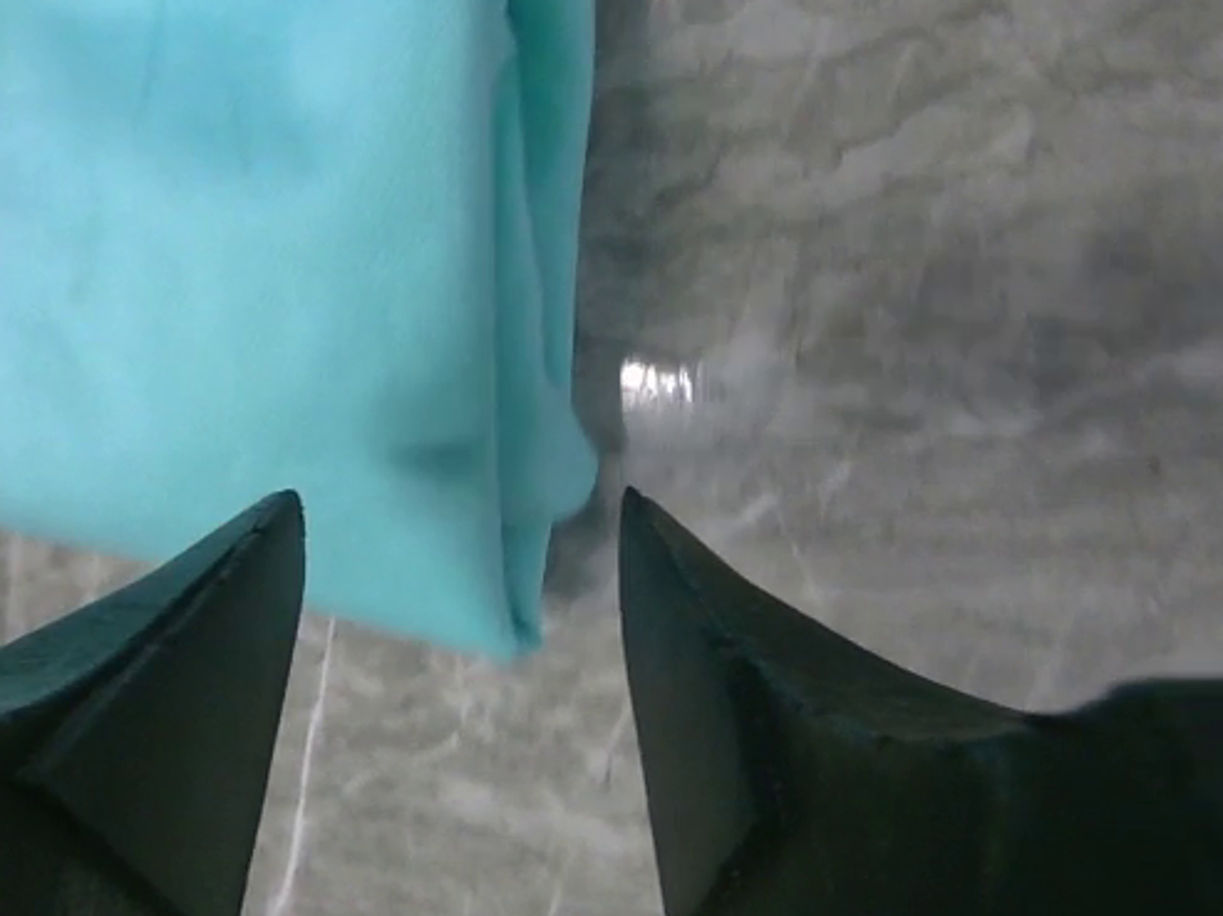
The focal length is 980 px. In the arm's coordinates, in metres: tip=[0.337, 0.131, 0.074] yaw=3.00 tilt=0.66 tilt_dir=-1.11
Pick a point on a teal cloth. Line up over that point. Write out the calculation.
Teal cloth: pixel (132, 147)
Where the gripper would land: (521, 457)
Gap right in the image ≈ -0.070 m
Gap up in the image ≈ 0.052 m
Image right, in the arm's axes = (cos(yaw), sin(yaw)) = (cos(3.00), sin(3.00)) = (-0.990, 0.141)
Image up, in the arm's axes = (-sin(yaw), cos(yaw)) = (-0.141, -0.990)
Move = gap right × image right + gap up × image up = -0.070 × (-0.990, 0.141) + 0.052 × (-0.141, -0.990) = (0.062, -0.061) m
New position = tip + move = (0.337, 0.131) + (0.062, -0.061) = (0.399, 0.070) m
Distance to move = √(0.062² + (-0.061)²) = 0.087 m
Lined up to begin with (within 0.02 m)? 0.087 ≥ 0.02, so no
